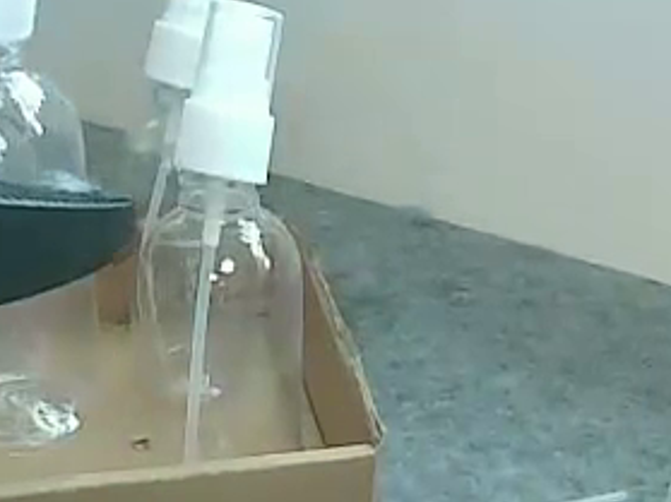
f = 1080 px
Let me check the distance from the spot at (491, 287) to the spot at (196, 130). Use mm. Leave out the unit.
215
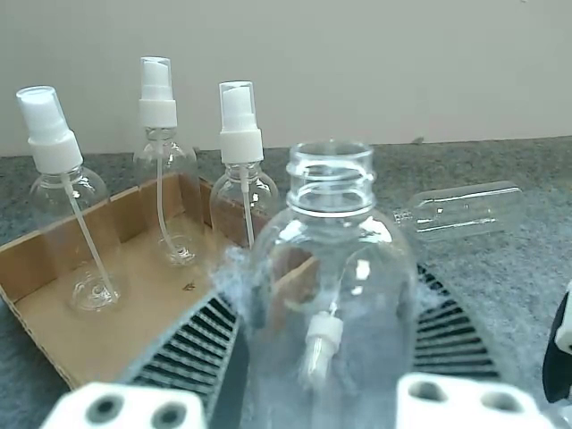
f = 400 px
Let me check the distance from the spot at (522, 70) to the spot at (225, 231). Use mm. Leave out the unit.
407
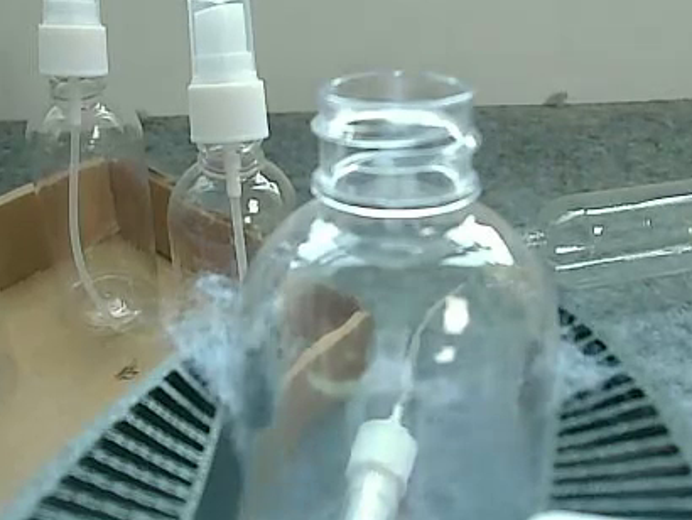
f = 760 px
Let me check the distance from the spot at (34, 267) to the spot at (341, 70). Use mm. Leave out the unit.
214
